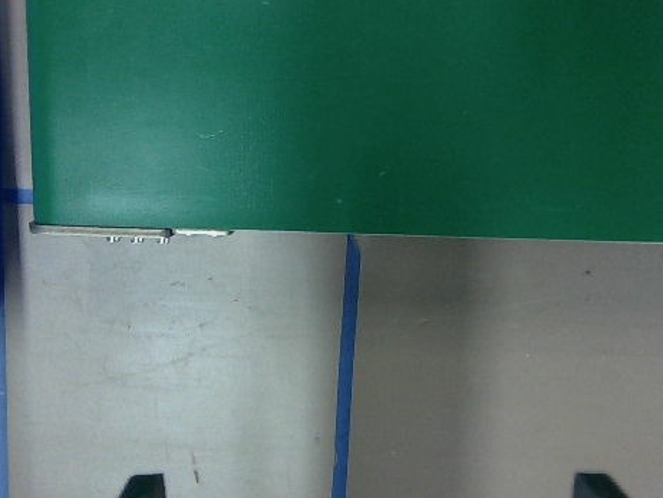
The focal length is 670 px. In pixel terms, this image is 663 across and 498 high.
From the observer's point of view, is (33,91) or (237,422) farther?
(237,422)

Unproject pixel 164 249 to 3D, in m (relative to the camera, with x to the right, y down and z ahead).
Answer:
(-0.112, 0.000, 0.446)

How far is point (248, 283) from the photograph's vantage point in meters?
0.45

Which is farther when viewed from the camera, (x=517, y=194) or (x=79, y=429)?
(x=79, y=429)

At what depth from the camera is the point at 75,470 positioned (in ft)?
1.54

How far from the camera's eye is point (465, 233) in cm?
37.8

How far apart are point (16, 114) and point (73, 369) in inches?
6.90

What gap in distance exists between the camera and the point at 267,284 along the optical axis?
17.79 inches

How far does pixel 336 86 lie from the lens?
366 millimetres

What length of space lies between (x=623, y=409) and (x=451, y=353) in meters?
0.13

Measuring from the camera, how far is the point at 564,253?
1.489ft

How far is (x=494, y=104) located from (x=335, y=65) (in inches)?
3.57

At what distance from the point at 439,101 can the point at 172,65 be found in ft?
0.48

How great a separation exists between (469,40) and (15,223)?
1.021ft

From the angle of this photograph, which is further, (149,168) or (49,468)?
(49,468)

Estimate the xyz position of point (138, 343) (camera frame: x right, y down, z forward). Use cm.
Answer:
(-13.3, 6.5, 45.6)

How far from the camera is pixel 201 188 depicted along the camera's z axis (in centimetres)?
37.2

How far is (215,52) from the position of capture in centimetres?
36.2

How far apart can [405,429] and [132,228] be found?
0.774 feet

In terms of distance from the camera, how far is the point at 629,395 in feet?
1.55

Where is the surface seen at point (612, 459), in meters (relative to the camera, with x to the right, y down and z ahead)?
(0.201, 0.151, 0.479)
